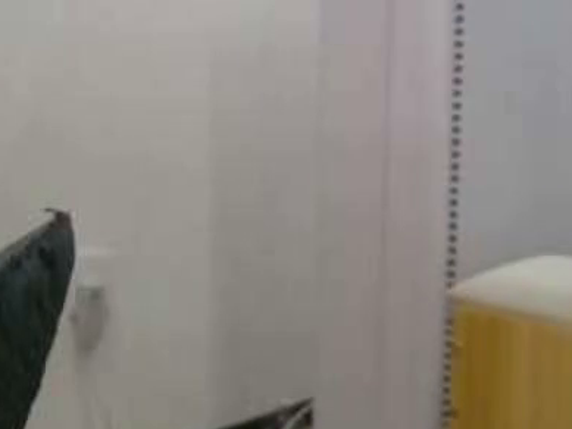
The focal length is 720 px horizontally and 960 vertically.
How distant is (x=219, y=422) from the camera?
1650 mm

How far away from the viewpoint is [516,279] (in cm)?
94.3

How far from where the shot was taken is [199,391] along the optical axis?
160.6 cm

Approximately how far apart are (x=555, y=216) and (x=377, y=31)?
1.440 ft

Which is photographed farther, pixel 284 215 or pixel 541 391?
pixel 284 215

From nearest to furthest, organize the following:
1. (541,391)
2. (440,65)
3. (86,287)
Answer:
(541,391) < (440,65) < (86,287)

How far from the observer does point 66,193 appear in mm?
1369

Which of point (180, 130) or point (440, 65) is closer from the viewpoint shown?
point (440, 65)

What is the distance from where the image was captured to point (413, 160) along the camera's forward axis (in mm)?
1137

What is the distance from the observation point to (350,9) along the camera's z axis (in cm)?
122.3

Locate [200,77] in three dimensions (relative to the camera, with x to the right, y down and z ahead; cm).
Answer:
(-18.4, -22.0, 156.7)

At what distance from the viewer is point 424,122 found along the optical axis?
1.12 meters

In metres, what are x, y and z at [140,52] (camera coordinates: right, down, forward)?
(-0.292, -0.243, 1.461)

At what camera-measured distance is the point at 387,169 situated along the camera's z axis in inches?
46.39

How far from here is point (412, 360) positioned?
115.5 cm

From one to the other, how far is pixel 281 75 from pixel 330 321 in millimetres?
593

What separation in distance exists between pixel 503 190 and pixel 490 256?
0.09 meters

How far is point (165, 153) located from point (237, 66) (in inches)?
9.48

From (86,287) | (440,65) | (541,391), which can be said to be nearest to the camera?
(541,391)

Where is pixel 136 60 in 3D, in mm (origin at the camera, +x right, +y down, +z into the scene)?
(-299, -228, 1454)

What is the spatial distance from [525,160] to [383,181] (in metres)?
0.26

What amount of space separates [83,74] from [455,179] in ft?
2.37

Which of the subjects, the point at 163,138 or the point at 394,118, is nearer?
the point at 394,118
